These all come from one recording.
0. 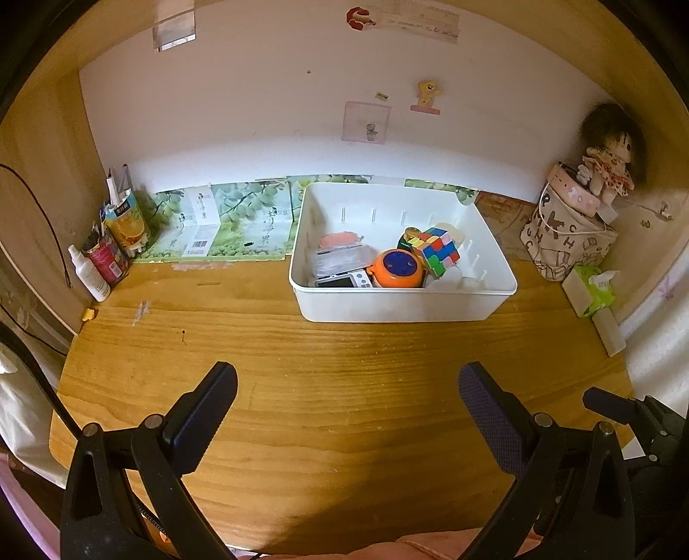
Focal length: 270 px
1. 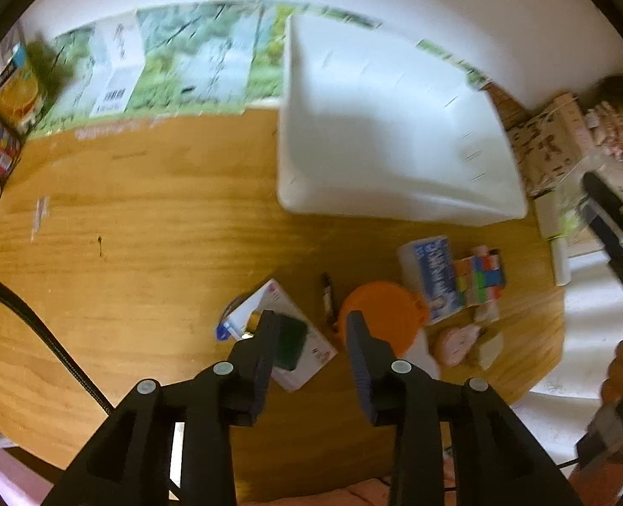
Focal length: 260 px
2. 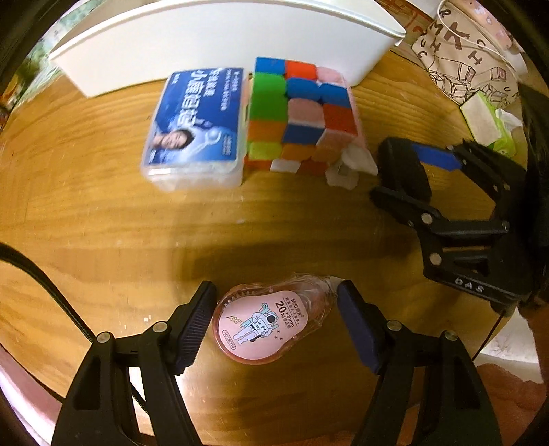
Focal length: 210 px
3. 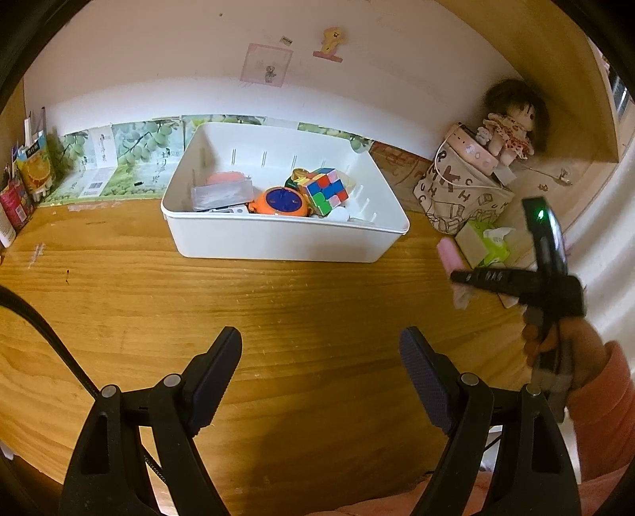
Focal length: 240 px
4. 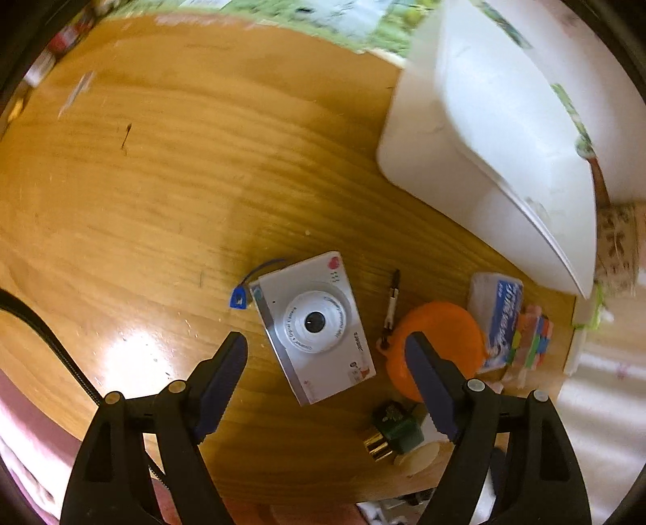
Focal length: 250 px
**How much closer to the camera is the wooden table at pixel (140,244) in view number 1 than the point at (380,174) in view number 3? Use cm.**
16.9 cm

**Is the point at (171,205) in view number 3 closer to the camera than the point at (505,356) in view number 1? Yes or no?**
Yes

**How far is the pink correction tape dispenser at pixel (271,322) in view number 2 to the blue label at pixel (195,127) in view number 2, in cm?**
10.9 cm

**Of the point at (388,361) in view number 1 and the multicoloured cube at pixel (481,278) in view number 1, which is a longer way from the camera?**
The multicoloured cube at pixel (481,278) in view number 1

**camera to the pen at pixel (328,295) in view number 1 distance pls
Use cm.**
23.6 cm

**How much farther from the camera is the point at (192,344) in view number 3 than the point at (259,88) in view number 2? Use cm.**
14.2 cm

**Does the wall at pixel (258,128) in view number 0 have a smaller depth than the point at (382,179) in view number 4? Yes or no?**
No

